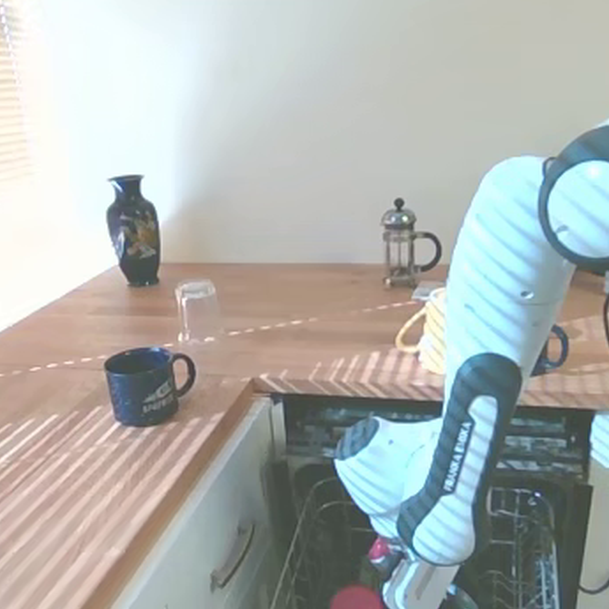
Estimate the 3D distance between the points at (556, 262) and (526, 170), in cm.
8.5
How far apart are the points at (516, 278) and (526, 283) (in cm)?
1.1
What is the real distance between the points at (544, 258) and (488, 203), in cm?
7.0
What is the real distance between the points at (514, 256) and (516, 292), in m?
0.034
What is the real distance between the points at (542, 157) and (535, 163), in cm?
1.2
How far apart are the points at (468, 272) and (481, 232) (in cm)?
4.1
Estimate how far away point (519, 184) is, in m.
0.605
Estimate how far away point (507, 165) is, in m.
0.624
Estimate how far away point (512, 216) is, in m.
0.611
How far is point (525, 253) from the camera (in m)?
0.618
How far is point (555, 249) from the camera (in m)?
0.616
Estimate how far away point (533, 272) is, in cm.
62.5
